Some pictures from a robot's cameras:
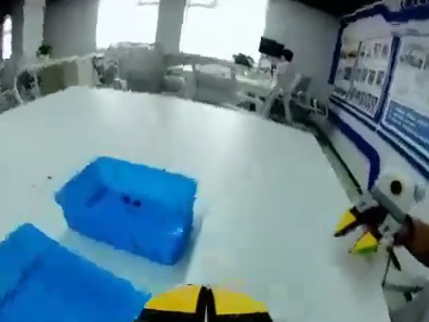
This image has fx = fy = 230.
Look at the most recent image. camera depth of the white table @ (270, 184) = 0.5 metres
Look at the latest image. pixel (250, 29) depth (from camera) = 3.9 metres
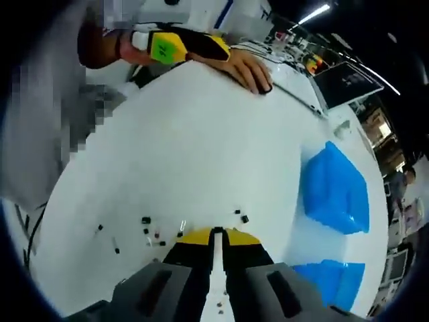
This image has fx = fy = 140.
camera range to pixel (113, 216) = 0.1 metres
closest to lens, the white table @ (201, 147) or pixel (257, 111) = The white table @ (201, 147)
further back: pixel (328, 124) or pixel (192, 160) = Pixel (328, 124)
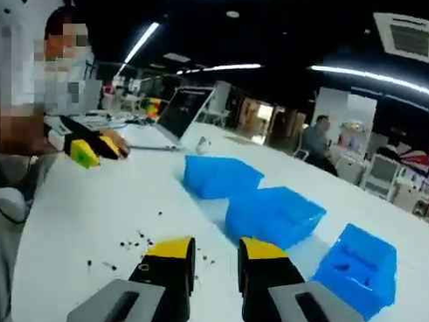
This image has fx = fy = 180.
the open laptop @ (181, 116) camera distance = 0.7 metres
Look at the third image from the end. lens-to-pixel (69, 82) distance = 3.2 metres
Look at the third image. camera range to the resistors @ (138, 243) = 0.2 metres
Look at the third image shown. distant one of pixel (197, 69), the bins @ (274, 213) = Pixel (197, 69)
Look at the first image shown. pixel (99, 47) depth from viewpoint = 4.1 metres
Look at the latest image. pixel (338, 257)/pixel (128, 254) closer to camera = Pixel (128, 254)
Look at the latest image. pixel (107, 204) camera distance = 0.3 metres
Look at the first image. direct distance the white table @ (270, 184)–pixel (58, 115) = 0.7 metres
